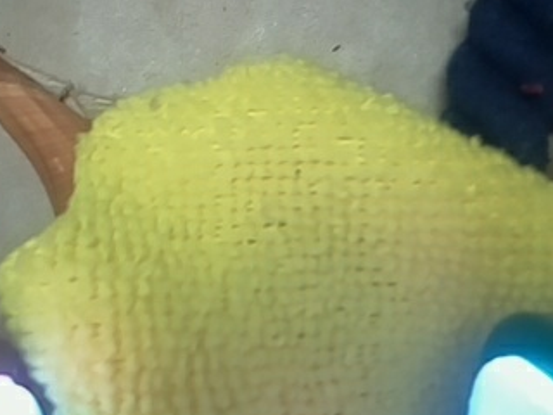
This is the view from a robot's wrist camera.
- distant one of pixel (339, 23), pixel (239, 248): Pixel (339, 23)
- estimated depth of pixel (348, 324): 8.0 centimetres
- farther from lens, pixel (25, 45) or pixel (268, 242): Pixel (25, 45)
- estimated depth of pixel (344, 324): 8.0 centimetres
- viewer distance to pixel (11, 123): 9.8 centimetres
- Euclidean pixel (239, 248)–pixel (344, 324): 1.8 centimetres
